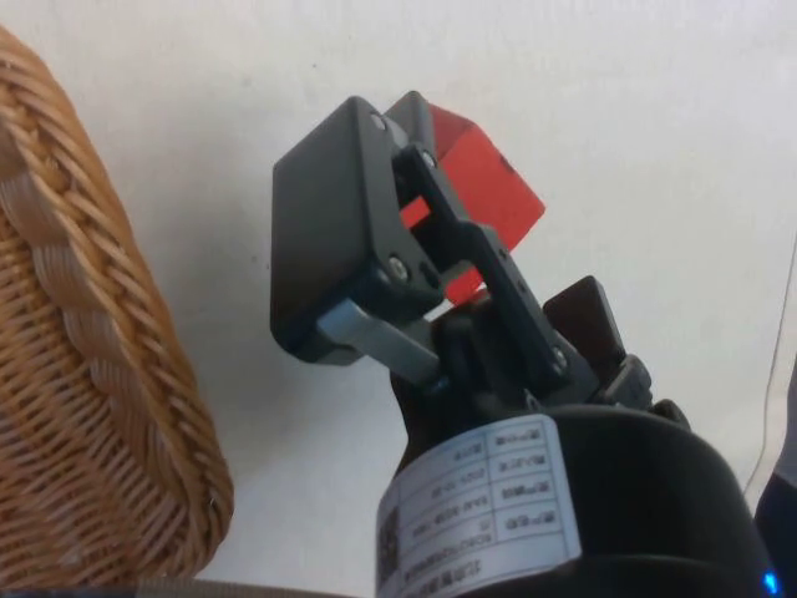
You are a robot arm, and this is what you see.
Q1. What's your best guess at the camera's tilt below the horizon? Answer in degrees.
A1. 55

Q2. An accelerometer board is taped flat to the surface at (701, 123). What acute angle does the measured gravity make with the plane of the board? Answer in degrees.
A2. 90

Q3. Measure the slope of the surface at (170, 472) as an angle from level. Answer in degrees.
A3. 63

